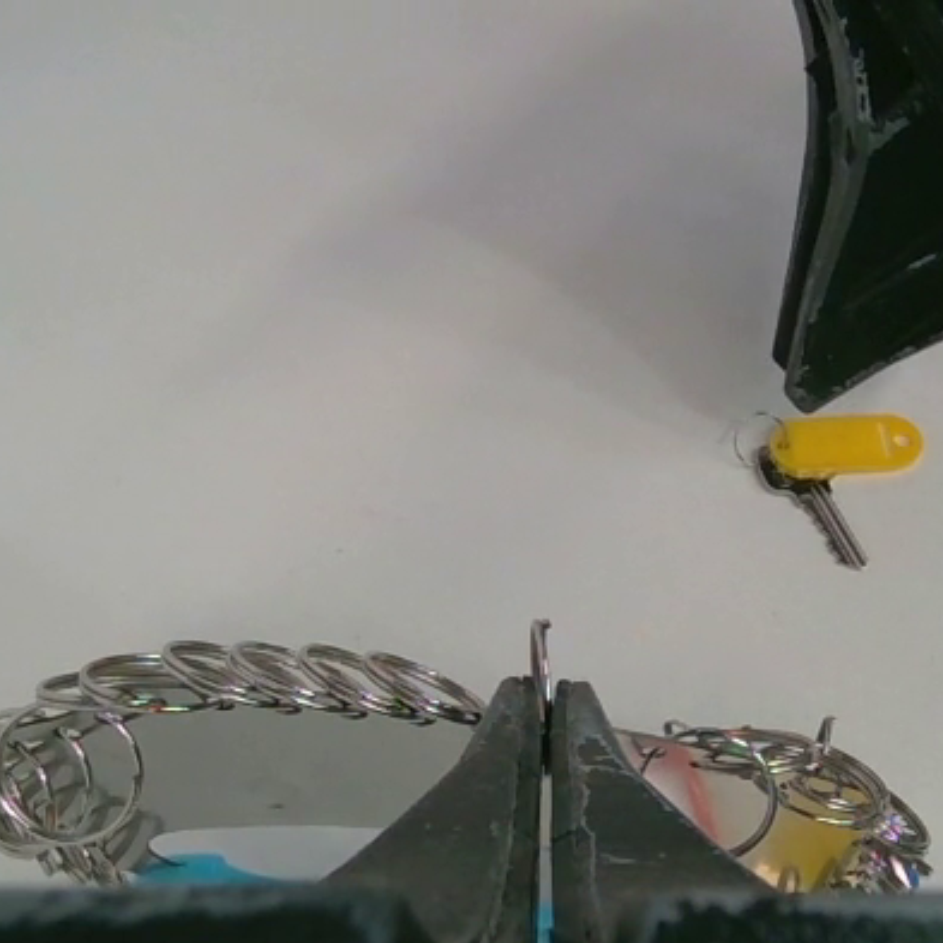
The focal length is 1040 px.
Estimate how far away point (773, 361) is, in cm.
32.4
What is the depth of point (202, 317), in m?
0.393
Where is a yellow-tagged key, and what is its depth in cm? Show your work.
Pixel: (826, 445)
Edge pixels: (768, 451), (922, 441)
Size in pixels = sqrt((922 - 768)^2 + (451 - 441)^2) = 154 px
True size ≈ 4.9 cm
Depth = focal length * true size / size in pixels = 1040 * 4.9 / 154 = 33.1 cm
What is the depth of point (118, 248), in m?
0.418
